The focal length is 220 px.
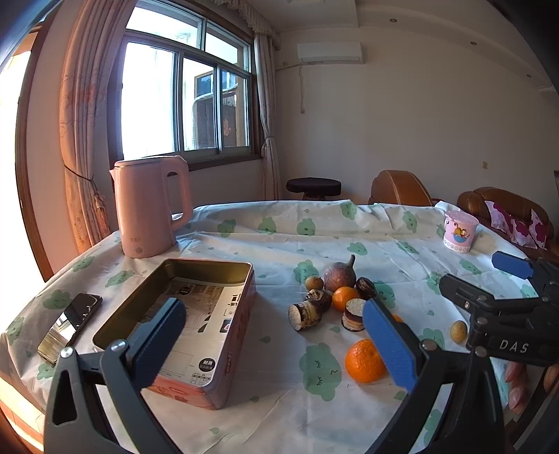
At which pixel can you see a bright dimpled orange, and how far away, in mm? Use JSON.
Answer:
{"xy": [365, 360], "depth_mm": 157}

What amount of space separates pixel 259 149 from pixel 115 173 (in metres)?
2.168

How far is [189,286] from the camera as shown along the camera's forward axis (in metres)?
0.318

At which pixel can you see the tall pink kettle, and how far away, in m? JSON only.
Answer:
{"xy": [149, 206], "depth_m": 0.395}

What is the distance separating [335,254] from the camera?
1.352 ft

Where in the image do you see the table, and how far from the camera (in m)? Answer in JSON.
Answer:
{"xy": [280, 227], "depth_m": 0.502}

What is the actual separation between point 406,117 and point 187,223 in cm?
258.4

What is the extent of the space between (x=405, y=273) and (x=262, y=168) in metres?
2.293

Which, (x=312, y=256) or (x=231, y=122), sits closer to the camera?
(x=312, y=256)

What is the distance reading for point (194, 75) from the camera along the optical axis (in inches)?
51.90

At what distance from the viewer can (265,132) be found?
2.216 metres

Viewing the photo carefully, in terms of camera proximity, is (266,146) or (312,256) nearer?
(312,256)

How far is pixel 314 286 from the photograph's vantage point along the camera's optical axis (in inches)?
11.71

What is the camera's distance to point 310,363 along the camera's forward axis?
193mm

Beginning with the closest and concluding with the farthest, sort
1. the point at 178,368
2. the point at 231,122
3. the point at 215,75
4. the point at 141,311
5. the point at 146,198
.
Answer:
the point at 178,368
the point at 141,311
the point at 146,198
the point at 215,75
the point at 231,122

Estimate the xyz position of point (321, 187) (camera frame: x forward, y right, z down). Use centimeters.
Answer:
(205.4, 48.0, -51.1)

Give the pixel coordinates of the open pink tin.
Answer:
(182, 332)

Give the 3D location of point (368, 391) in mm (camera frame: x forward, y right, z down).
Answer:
(151, 91, 146)

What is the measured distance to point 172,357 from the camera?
19.5 cm

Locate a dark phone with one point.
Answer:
[70, 327]

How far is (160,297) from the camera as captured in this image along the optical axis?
29.0 cm

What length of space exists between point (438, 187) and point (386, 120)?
102.3 centimetres
